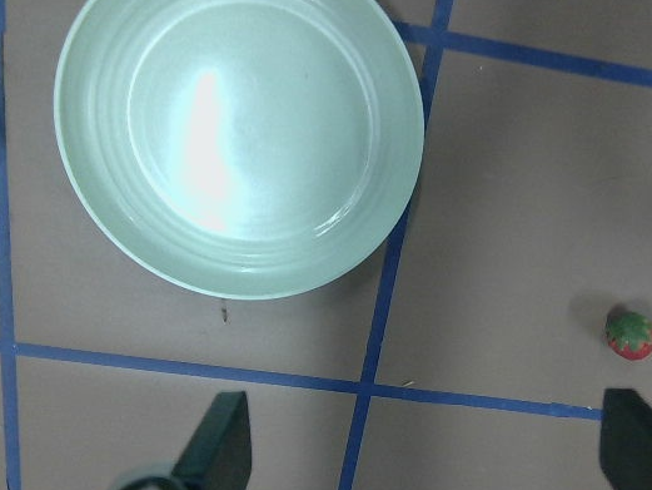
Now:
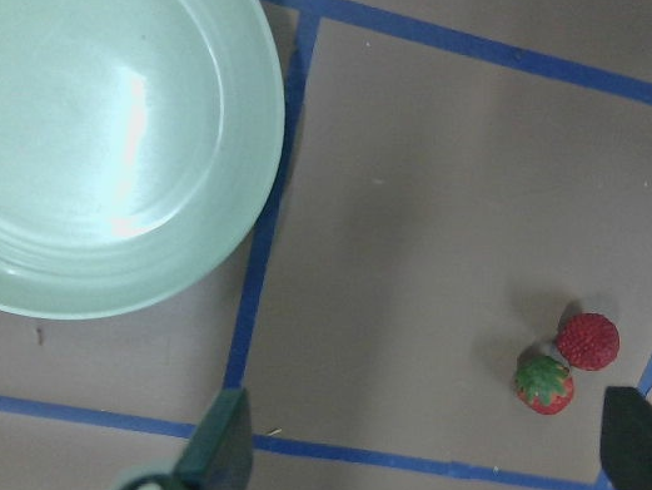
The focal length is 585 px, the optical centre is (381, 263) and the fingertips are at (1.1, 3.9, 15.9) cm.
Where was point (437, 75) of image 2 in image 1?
[536, 89]
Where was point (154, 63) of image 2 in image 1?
[314, 94]
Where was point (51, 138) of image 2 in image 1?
[236, 158]
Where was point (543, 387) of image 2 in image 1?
[633, 336]
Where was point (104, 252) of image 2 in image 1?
[277, 247]
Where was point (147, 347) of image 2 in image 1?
[306, 320]
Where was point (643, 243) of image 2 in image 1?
out of view
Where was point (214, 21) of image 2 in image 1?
[363, 60]
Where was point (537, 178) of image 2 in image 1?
[619, 166]
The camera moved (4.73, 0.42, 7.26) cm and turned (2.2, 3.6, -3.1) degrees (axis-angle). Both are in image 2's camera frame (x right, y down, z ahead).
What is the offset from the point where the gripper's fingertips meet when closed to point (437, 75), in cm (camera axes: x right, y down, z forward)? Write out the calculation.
Match in image 1: (536, 89)
Lens distortion: small
With the camera's turn undone = (536, 89) rotated by (-2.2, -3.6, 3.1) degrees = (504, 123)
Shift in x = 504 − 437 = 67 px
Pixels from centre = 504 − 381 = 123 px
Depth = (focal length × move right − pixels from centre × move ahead) ÷ shift = (585 × 4.73 − 123 × 7.26) ÷ 67 = (2767.05 − 892.98) ÷ 67 = 1874.07 ÷ 67 = 28.0 cm
Right of the camera = (x − centre x) × depth ÷ focal length = (437 − 381) × 28.0 ÷ 585 = 2.7 cm
Down from the camera = (y − centre y) × depth ÷ focal length = (75 − 263) × 28.0 ÷ 585 = -9.0 cm
Offset = (right, down, depth) − fingertips = (2.7, -9.0, 28.0) − (1.1, 3.9, 15.9) = (1.6, -12.9, 12.1) cm
Between the fingers? no
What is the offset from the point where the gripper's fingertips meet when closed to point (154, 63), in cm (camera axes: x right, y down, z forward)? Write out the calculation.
Match in image 1: (314, 94)
Lens distortion: small
With the camera's turn undone = (314, 94) rotated by (-2.2, -3.6, 3.1) degrees = (286, 112)
Shift in x = 286 − 154 = 132 px
Pixels from centre = 286 − 381 = -95 px
Depth = (focal length × move right − pixels from centre × move ahead) ÷ shift = (585 × 4.73 − (-95) × 7.26) ÷ 132 = (2767.05 − (-689.7)) ÷ 132 = 3456.75 ÷ 132 = 26.2 cm
Right of the camera = (x − centre x) × depth ÷ focal length = (154 − 381) × 26.2 ÷ 585 = -10.2 cm
Down from the camera = (y − centre y) × depth ÷ focal length = (63 − 263) × 26.2 ÷ 585 = -9.0 cm
Offset = (right, down, depth) − fingertips = (-10.2, -9.0, 26.2) − (1.1, 3.9, 15.9) = (-11.3, -12.9, 10.3) cm
Between the fingers? no
